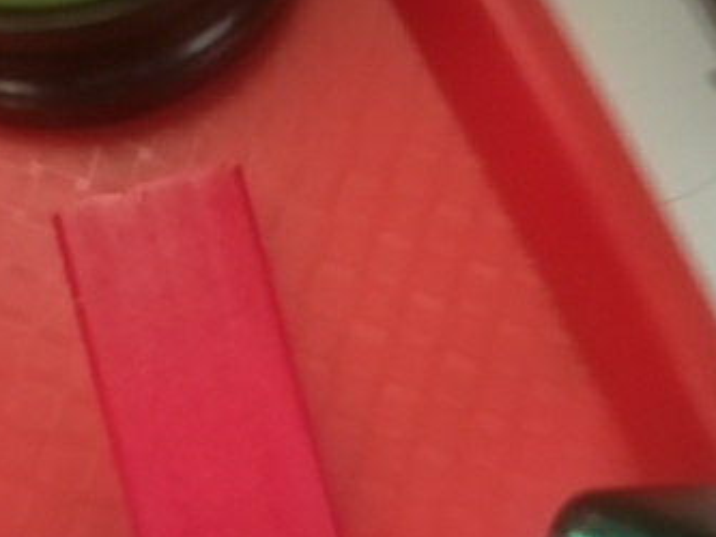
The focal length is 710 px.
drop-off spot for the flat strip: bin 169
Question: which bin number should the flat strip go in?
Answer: bin 169

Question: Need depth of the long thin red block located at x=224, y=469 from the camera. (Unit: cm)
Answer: 9.9

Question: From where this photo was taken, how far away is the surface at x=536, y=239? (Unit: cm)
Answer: 13.2

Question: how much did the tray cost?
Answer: can't tell from a photo

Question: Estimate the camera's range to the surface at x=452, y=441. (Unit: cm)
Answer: 12.3

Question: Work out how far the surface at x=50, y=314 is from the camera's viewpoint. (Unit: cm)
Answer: 11.4

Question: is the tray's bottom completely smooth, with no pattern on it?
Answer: no, the bottom of the tray has a textured, grid-like pattern.

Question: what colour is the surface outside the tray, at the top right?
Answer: it's a whitish, pale grey colour.

